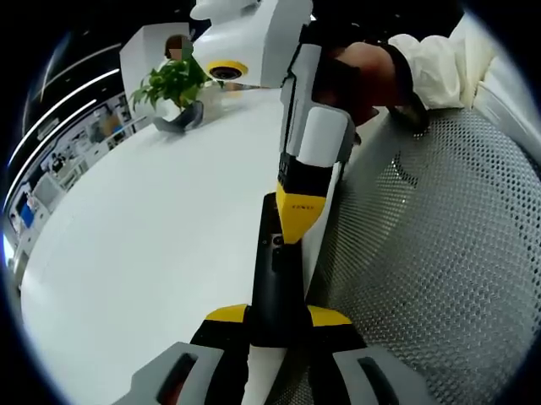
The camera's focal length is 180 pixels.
far object the white table @ 152,245 vs the remote @ 275,278:
The white table.
depth reading for the potted plant @ 176,83:
38.3 centimetres.
depth reading for the spot at 274,131:
36.8 centimetres.
depth to the spot at 390,218:
13.0 centimetres.
